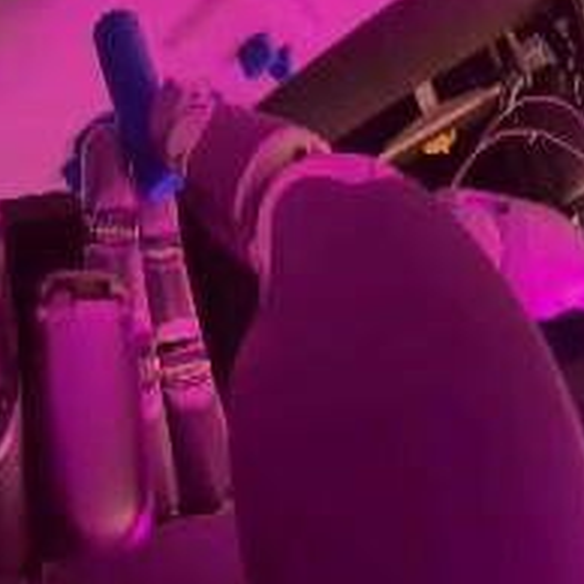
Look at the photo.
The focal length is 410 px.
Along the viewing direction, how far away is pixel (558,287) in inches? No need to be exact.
16 inches
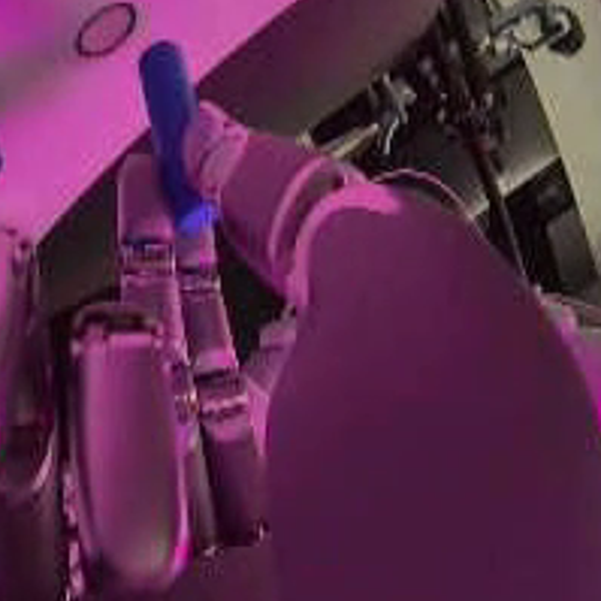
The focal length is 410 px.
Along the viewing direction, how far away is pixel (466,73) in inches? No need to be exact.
21 inches
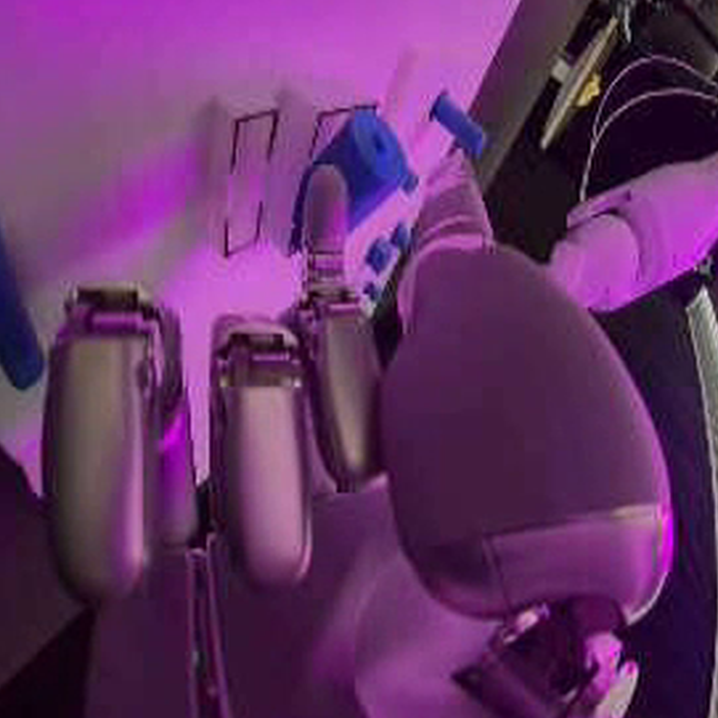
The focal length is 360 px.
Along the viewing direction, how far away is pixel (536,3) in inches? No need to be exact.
10 inches
